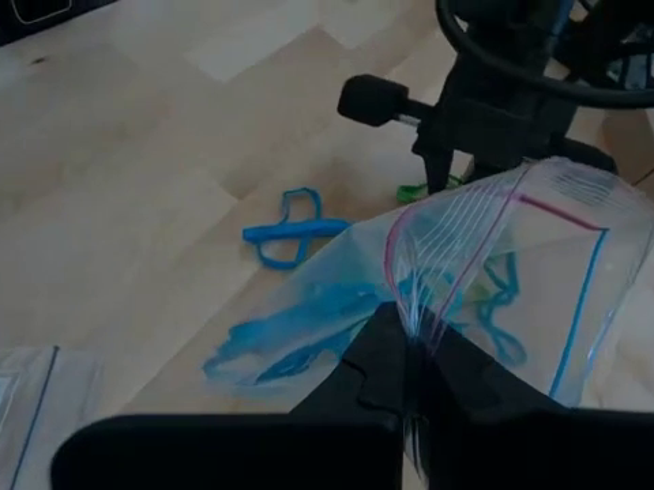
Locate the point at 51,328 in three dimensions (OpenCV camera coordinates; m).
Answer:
(-0.148, 0.045, 0.247)

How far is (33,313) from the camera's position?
9.78 inches

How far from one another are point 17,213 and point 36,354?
9.4cm

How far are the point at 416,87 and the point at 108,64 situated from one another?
0.271 m

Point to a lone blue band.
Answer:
[285, 233]

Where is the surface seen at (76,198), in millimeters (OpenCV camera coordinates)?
(-156, -29, 287)

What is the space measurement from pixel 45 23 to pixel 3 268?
20.2 cm

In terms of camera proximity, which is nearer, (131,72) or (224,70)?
(131,72)

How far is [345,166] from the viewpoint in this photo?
360 millimetres

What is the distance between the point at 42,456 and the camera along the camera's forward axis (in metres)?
0.214

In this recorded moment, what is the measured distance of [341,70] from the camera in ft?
1.368

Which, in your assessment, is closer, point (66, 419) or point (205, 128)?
point (66, 419)

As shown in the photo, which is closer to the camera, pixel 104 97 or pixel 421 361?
pixel 421 361

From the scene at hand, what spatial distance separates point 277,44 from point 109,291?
0.886 ft

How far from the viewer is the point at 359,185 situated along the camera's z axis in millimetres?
353

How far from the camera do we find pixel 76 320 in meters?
0.252

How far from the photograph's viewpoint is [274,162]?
34.2 cm

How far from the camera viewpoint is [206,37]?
39.1 centimetres
